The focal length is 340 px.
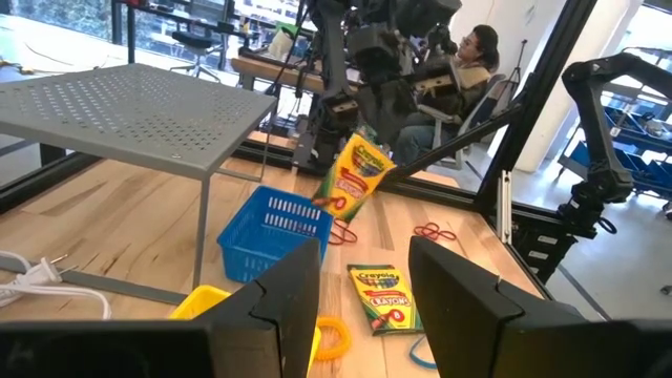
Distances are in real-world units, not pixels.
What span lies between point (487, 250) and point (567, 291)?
205.4 centimetres

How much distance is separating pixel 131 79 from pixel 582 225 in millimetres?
919

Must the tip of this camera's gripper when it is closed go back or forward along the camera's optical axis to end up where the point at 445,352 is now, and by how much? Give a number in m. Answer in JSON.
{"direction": "back", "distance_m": 0.029}

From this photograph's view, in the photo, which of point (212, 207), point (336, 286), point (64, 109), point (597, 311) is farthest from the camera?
point (597, 311)

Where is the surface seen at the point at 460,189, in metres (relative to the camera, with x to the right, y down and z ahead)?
(0.282, -0.007, 0.784)

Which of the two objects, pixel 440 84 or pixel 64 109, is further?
pixel 440 84

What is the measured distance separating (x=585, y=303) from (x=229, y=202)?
2412mm

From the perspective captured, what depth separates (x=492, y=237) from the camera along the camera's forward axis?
65.9 cm

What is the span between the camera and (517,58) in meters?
3.739

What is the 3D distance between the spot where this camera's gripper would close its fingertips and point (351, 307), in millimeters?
311

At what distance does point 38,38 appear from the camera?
3.507 meters

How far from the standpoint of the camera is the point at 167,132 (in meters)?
0.327

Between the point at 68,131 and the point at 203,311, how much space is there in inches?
7.36

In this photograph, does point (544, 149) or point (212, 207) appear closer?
point (212, 207)

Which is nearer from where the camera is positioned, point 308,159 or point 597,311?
point 308,159

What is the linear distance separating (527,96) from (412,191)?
0.283 metres

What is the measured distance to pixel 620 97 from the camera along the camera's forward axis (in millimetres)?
3543

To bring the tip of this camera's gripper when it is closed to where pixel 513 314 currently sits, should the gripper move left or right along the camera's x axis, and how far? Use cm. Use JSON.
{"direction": "right", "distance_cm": 2.1}

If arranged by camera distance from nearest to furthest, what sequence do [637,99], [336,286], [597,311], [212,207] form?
[336,286] < [212,207] < [597,311] < [637,99]

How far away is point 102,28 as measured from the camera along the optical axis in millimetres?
3628

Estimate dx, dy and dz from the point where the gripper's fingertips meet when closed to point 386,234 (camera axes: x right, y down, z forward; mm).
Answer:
(71, 52, 461)

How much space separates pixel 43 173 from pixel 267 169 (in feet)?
1.122

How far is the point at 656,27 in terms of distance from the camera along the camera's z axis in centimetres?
346.0

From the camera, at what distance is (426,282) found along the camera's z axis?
91 millimetres

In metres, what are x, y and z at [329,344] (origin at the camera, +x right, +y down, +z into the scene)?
(-0.009, 0.154, 0.343)

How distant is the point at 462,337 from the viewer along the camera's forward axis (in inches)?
2.84

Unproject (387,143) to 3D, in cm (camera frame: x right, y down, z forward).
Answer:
(6.4, -6.3, 43.7)
